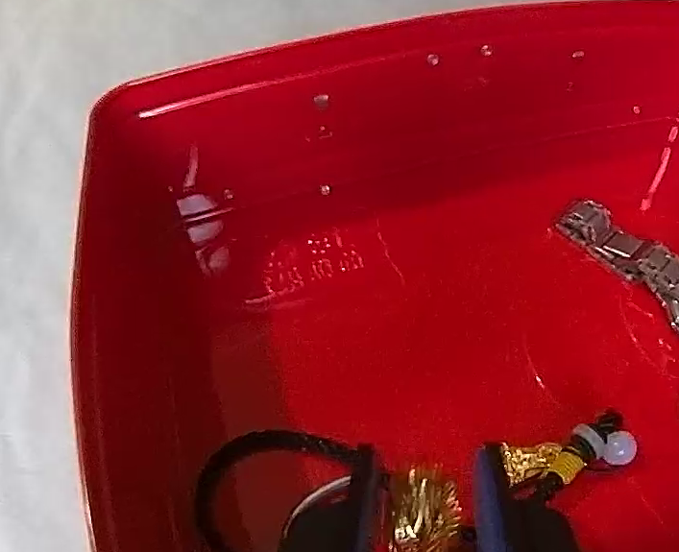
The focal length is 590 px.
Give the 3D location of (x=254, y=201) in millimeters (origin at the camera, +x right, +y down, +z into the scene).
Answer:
(-31, -28, 215)

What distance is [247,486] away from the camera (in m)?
0.157

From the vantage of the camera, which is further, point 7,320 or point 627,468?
point 7,320

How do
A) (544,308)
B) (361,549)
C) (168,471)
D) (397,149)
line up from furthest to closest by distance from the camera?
(397,149) → (544,308) → (168,471) → (361,549)

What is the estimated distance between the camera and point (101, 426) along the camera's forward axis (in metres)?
0.110

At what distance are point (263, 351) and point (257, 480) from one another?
0.140 ft

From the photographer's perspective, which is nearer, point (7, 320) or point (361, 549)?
point (361, 549)

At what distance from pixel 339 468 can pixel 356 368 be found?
0.109ft

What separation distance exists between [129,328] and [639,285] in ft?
0.539

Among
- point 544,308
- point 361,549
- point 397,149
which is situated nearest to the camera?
point 361,549

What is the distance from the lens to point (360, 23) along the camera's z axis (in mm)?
304

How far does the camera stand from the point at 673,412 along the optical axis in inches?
6.18

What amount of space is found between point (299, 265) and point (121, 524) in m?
0.118

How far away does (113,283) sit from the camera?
0.470 ft

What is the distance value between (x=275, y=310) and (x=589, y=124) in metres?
0.148

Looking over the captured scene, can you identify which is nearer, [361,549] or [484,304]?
[361,549]

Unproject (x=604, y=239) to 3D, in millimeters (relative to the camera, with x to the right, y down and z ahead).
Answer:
(94, -14, 195)

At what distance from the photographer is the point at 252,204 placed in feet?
0.706

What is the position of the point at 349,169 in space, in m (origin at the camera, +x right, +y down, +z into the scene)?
(0.003, -0.039, 0.216)

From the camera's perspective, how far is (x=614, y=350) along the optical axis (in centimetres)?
17.3

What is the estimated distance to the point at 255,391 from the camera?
176 mm

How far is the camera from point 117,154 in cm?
16.9

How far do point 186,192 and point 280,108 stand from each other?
45 millimetres
